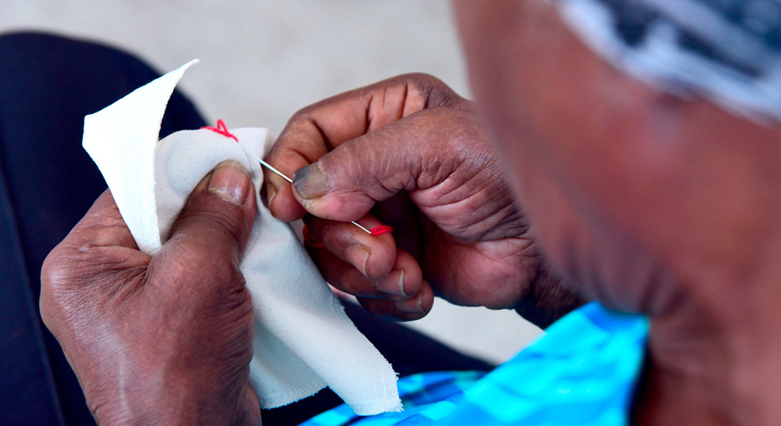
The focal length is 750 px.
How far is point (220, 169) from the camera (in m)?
0.262
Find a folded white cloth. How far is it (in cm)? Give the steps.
Pixel: (267, 264)
Edges: (114, 104), (377, 413)
Apparent size = sqrt((377 - 114)**2 + (413 - 104)**2) = 406 px
Actual size ~ 14.4 cm
Distance from the camera = focal length * actual size / apparent size = 750 * 14.4 / 406 = 26.6 cm
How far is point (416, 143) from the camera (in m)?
0.275
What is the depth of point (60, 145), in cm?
31.0
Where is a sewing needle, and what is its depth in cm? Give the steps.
Pixel: (291, 181)
Edges: (247, 152), (371, 234)
Apparent size = sqrt((371 - 247)**2 + (234 - 152)**2) = 149 px
Actual size ~ 5.4 cm
Distance from the camera = focal length * actual size / apparent size = 750 * 5.4 / 149 = 27.2 cm
